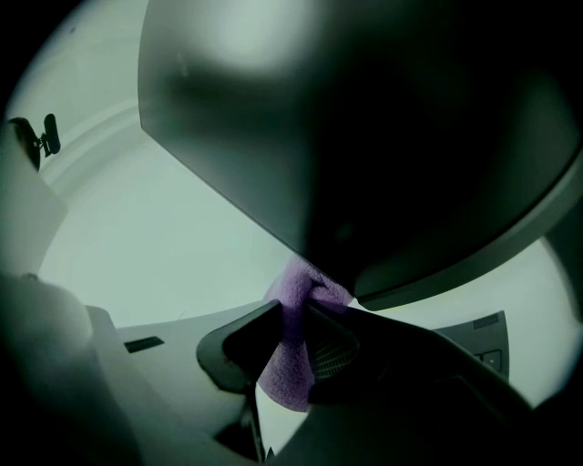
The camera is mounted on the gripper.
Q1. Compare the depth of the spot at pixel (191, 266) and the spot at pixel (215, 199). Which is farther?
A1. the spot at pixel (215, 199)

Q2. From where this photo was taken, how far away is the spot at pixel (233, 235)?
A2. 80.8cm

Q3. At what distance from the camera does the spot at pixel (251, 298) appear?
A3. 66.3cm

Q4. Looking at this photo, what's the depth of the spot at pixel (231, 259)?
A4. 73.3cm

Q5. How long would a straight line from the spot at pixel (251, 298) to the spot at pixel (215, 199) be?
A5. 70.0cm

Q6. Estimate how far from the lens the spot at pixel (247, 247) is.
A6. 80.2cm

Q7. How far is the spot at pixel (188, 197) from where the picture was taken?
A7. 81.4cm

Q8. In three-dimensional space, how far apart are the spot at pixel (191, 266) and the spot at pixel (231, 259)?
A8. 22.4cm

